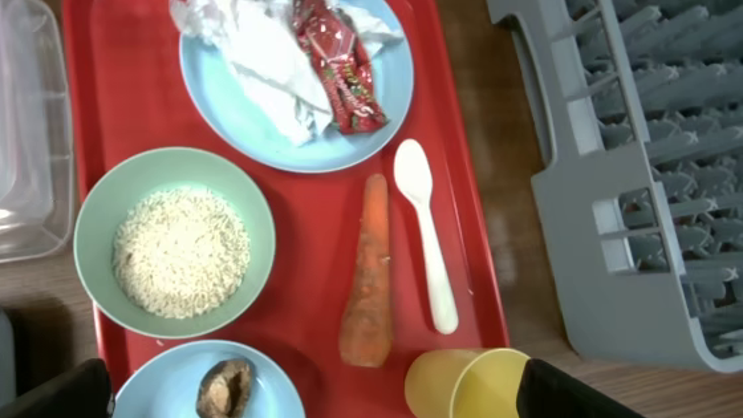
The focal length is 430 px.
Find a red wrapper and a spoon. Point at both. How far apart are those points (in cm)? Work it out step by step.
Red wrapper: at (325, 33), depth ≈ 33.5 cm
Spoon: at (414, 181), depth ≈ 35.3 cm
Gap across the image ≈ 13.5 cm
Depth gap = 35.3 - 33.5 = 1.8 cm
Total distance = √(gap across the image² + depth gap²) = √(13.5² + 1.8²) = 13.6 cm
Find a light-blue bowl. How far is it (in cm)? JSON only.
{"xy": [337, 150], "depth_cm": 34.5}
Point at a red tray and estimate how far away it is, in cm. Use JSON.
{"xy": [137, 116], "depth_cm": 31.8}
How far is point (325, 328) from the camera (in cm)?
32.5
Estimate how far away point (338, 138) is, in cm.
34.8
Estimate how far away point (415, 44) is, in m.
0.384
